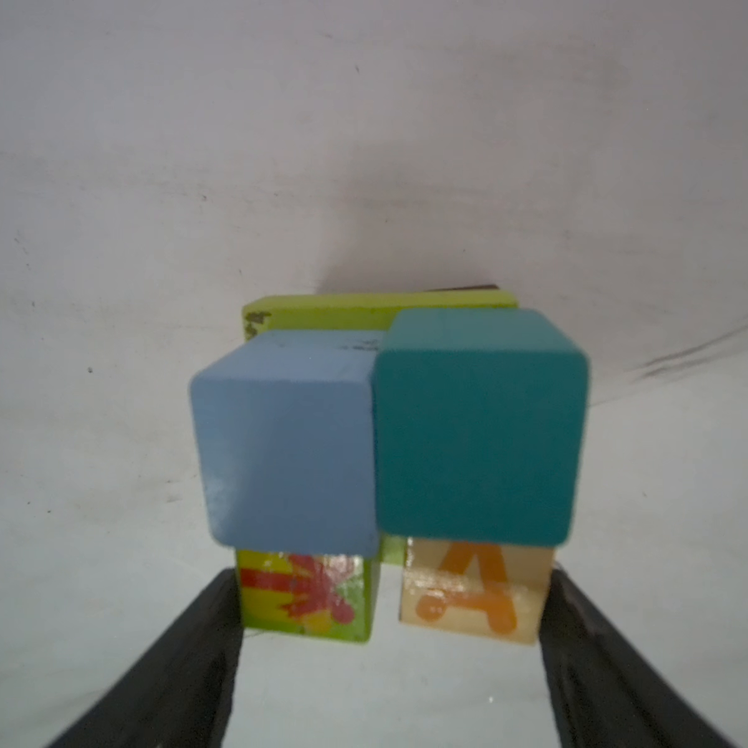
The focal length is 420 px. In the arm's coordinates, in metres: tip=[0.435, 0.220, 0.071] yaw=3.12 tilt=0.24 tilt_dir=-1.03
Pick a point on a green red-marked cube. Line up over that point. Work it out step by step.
Green red-marked cube: at (304, 599)
Where the gripper would land: (384, 593)
Error right in the image ~ -0.016 m
Error up in the image ~ 0.005 m
Image right, in the arm's axes = (cos(yaw), sin(yaw)) = (cos(3.12), sin(3.12)) = (-1.000, 0.022)
Image up, in the arm's axes = (-sin(yaw), cos(yaw)) = (-0.022, -1.000)
Move = error right * image right + error up * image up = -0.016 * (-1.000, 0.022) + 0.005 * (-0.022, -1.000) = (0.016, -0.005) m
New position = tip + move = (0.435, 0.220) + (0.016, -0.005) = (0.451, 0.215) m
Distance to move = sqrt(0.016**2 + (-0.005)**2) = 0.017 m
Lined up already (within 0.02 m)? 0.017 < 0.02, so yes
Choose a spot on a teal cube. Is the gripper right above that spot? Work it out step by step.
Teal cube: at (479, 427)
Where the gripper would land: (384, 593)
Error right in the image ~ 0.016 m
Error up in the image ~ 0.048 m
Image right, in the arm's axes = (cos(yaw), sin(yaw)) = (cos(3.12), sin(3.12)) = (-1.000, 0.022)
Image up, in the arm's axes = (-sin(yaw), cos(yaw)) = (-0.022, -1.000)
Move = error right * image right + error up * image up = 0.016 * (-1.000, 0.022) + 0.048 * (-0.022, -1.000) = (-0.017, -0.048) m
New position = tip + move = (0.435, 0.220) + (-0.017, -0.048) = (0.418, 0.172) m
Distance to move = sqrt((-0.017)**2 + (-0.048)**2) = 0.051 m
Lined up (within 0.02 m)? 0.051 >= 0.02, so no
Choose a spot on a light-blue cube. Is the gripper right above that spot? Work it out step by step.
Light-blue cube: at (287, 446)
Where the gripper would land: (384, 593)
Error right in the image ~ -0.013 m
Error up in the image ~ 0.044 m
Image right, in the arm's axes = (cos(yaw), sin(yaw)) = (cos(3.12), sin(3.12)) = (-1.000, 0.022)
Image up, in the arm's axes = (-sin(yaw), cos(yaw)) = (-0.022, -1.000)
Move = error right * image right + error up * image up = -0.013 * (-1.000, 0.022) + 0.044 * (-0.022, -1.000) = (0.012, -0.044) m
New position = tip + move = (0.435, 0.220) + (0.012, -0.044) = (0.447, 0.176) m
Distance to move = sqrt(0.012**2 + (-0.044)**2) = 0.046 m
Lined up (within 0.02 m)? 0.046 >= 0.02, so no
